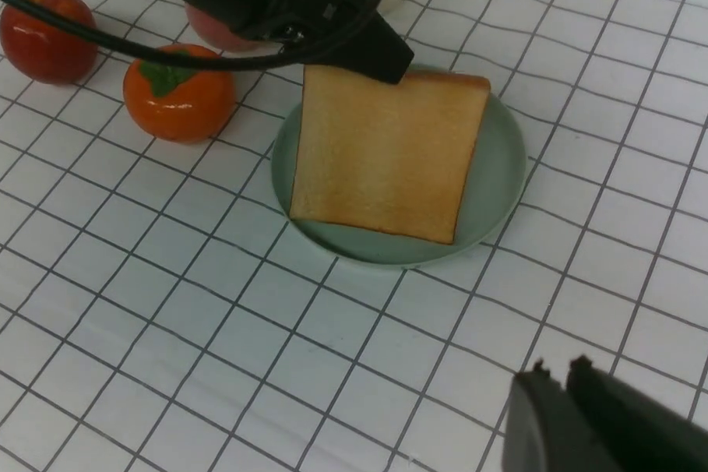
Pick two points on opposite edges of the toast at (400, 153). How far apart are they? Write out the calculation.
Actual span ≈ 11.9 cm
Edge pixels: (300, 142), (470, 161)
Apparent span = √((470 − 300)² + (161 − 142)²) = 171 px
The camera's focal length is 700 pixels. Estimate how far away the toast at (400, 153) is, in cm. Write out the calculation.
Depth = focal length × actual span ÷ apparent span = 700 × 11.9 ÷ 171 = 48.7 cm
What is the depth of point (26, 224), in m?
0.57
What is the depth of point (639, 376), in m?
0.44
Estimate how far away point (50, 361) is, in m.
0.51
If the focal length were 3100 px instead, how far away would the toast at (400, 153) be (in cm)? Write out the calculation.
Depth = focal length × actual span ÷ apparent span = 3100 × 11.9 ÷ 171 = 215.7 cm
